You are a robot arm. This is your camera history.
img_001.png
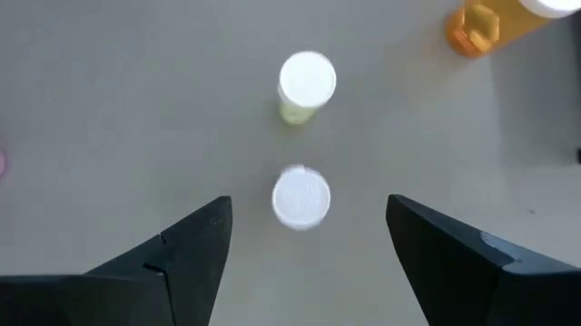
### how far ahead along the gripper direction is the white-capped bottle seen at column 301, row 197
The forward offset of the white-capped bottle seen at column 301, row 197 from the gripper's fingertips along the gripper's axis is 1.3 centimetres.

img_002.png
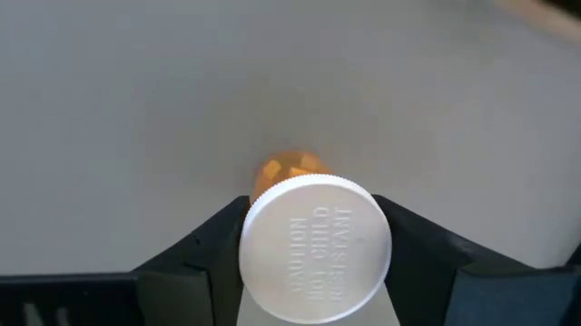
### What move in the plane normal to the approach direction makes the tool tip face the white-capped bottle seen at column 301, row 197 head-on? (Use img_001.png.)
Lining up the fingers on the white-capped bottle seen at column 301, row 197 means moving them 0.8 centimetres left and 0.1 centimetres up.

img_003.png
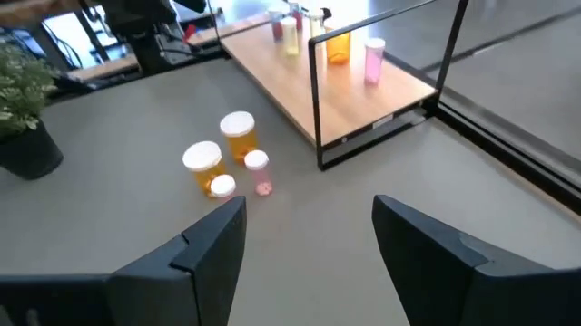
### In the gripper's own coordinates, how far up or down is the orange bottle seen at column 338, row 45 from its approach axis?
From the hand camera's perspective, the orange bottle seen at column 338, row 45 is offset from the gripper centerline by 6.6 centimetres up.

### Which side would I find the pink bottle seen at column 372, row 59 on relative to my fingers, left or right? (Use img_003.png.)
To reach the pink bottle seen at column 372, row 59, the hand has to go right.

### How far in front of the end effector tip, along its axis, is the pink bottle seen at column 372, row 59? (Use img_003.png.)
The gripper's remaining advance to be level with the pink bottle seen at column 372, row 59 is 34.6 centimetres.

